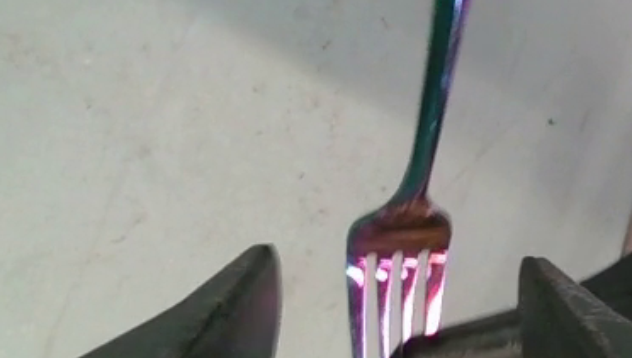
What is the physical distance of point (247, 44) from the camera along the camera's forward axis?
30.9cm

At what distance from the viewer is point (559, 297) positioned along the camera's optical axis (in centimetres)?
11.3

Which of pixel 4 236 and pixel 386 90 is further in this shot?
pixel 386 90

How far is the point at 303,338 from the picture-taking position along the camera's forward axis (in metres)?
0.391

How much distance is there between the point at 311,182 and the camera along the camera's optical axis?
1.175 feet

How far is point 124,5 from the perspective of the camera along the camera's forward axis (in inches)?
10.65

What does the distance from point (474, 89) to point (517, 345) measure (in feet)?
0.810

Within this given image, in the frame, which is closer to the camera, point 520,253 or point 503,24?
point 503,24

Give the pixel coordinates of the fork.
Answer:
(439, 87)

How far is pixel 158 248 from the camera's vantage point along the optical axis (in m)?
0.312

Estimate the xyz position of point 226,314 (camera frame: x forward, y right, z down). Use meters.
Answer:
(0.112, -0.013, 0.020)

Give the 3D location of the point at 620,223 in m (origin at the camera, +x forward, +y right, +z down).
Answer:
(0.622, 0.272, 0.039)

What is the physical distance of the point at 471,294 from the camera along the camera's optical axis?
19.28 inches

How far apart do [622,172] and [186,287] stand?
0.413m

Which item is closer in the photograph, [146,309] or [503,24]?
[146,309]

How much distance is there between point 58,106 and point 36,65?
0.053 ft

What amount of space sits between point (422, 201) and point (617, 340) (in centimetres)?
8.7

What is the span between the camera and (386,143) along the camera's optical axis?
1.259ft
